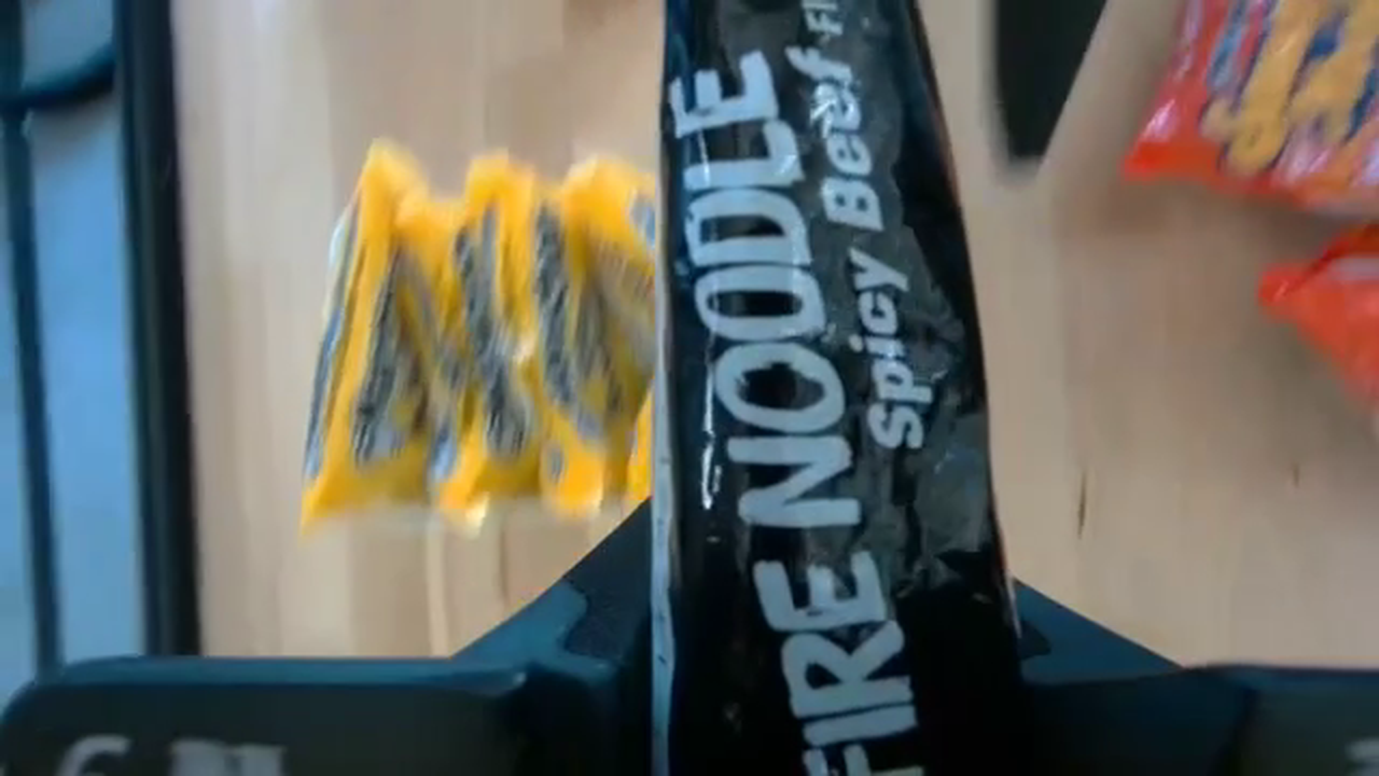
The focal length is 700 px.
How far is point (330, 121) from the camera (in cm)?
38.5
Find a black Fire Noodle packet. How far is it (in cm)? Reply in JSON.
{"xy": [834, 621], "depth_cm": 5.0}
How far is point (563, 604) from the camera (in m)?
0.069
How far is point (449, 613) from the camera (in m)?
0.374
